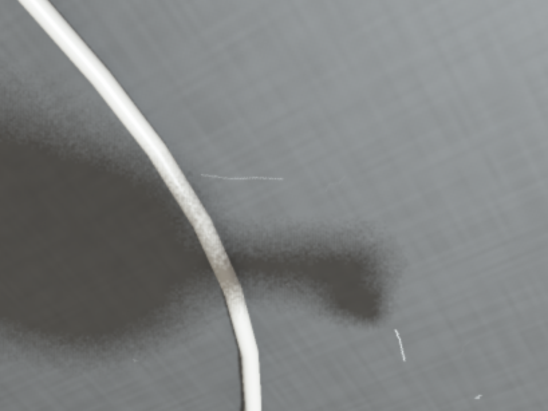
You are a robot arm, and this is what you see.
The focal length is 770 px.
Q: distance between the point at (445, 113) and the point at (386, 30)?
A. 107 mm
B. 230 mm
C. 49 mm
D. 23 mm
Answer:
D
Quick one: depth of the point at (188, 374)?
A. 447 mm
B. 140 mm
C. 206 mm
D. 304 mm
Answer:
C
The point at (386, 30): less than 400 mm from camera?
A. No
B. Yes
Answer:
B
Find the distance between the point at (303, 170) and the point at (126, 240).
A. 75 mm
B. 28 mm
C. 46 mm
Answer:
C
